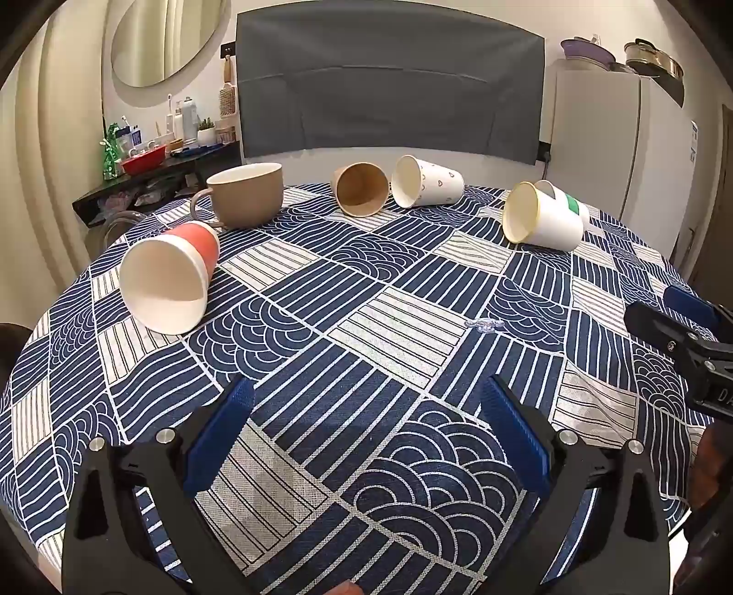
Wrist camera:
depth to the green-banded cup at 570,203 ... 31 cm
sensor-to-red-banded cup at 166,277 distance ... 17 cm
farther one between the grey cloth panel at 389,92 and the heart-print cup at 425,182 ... The grey cloth panel
